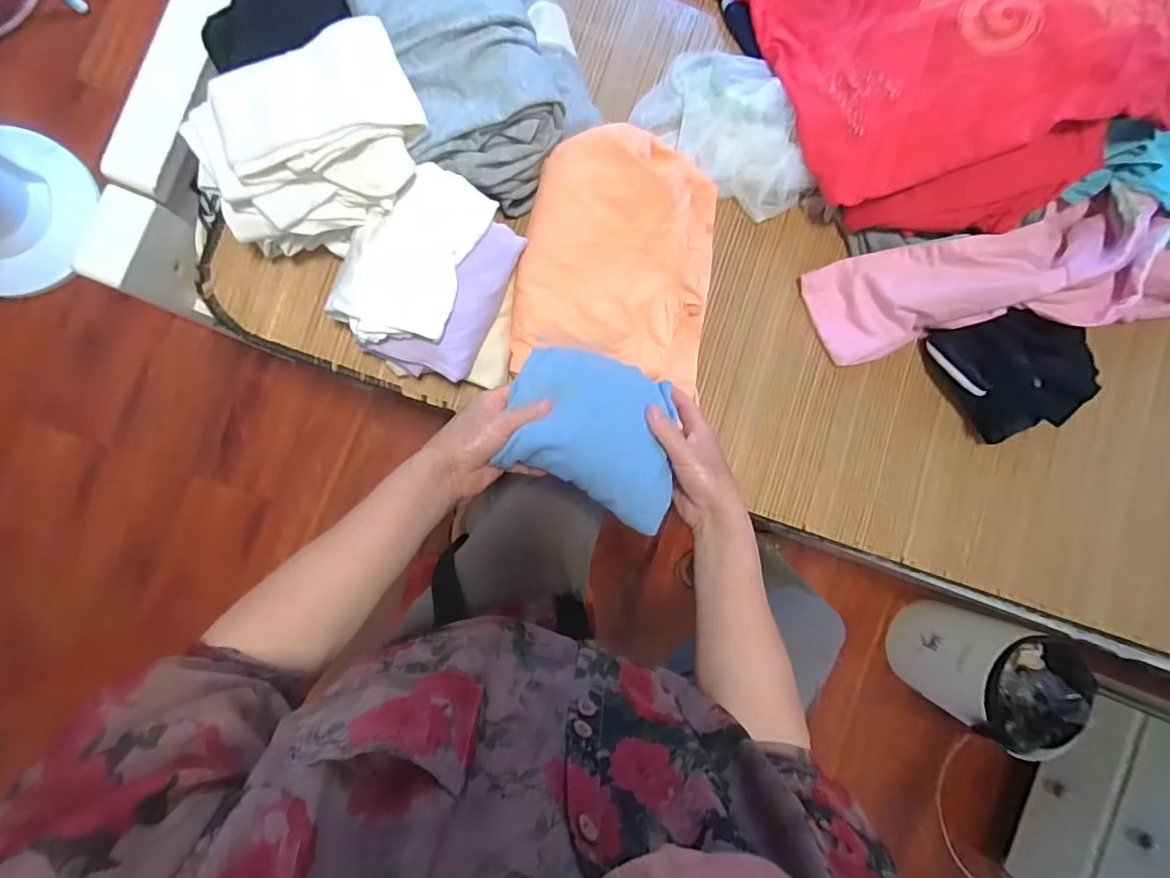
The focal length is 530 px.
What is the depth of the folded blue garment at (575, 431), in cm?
49.5
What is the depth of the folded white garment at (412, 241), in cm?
55.7
